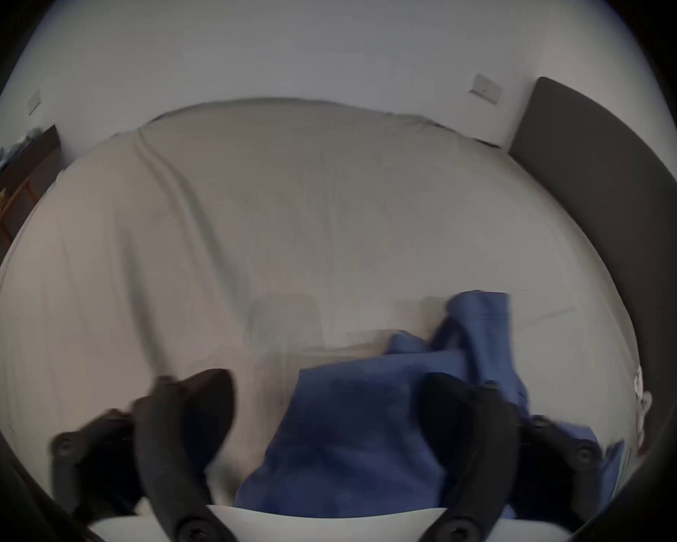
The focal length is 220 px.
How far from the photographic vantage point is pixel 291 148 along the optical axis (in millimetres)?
301

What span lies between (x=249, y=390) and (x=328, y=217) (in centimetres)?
16.3

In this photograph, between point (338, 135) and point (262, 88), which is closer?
point (338, 135)

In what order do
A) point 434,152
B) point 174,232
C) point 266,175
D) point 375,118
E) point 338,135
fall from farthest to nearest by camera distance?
point 375,118 > point 434,152 > point 338,135 > point 266,175 > point 174,232

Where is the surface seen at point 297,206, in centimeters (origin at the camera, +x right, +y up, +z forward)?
(-4.1, 6.5, 20.9)

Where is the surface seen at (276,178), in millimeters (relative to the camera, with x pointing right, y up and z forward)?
(-74, 113, 239)

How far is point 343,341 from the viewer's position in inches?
5.27

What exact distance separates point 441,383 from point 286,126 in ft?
1.575

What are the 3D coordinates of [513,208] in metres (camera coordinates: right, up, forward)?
(0.355, 0.126, 0.331)

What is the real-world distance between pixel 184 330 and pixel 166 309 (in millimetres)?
25

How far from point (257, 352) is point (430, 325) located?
123 millimetres

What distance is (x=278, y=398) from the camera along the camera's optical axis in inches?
4.14

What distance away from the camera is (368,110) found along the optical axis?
58.9 cm

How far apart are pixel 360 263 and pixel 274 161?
0.202 metres

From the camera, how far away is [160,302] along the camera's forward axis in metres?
0.124

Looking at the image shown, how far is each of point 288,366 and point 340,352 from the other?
33 millimetres

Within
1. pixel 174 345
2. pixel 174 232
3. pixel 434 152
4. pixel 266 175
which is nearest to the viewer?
pixel 174 345

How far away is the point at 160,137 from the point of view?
0.326 meters

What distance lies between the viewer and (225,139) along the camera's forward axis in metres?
0.310

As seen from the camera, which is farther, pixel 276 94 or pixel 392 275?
pixel 276 94

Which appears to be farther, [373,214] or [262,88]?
[262,88]

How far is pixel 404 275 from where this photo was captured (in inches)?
6.94

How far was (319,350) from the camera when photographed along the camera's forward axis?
0.128 metres
